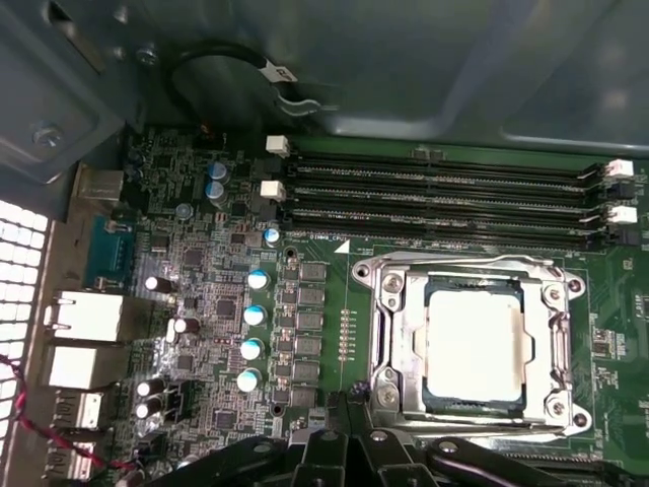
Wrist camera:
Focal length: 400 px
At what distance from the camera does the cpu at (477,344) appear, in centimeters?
16.6 cm
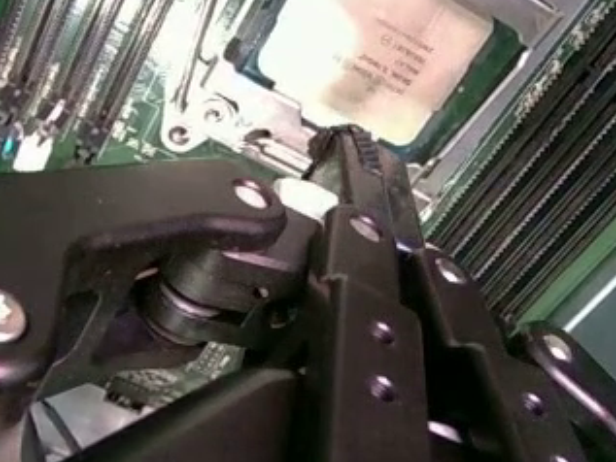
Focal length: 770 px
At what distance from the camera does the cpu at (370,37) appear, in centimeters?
17.5 cm
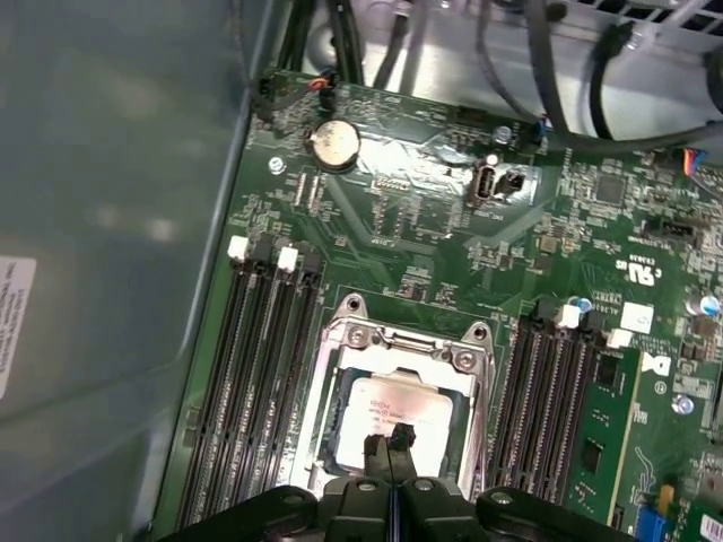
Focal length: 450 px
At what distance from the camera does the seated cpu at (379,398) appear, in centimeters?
18.6 cm
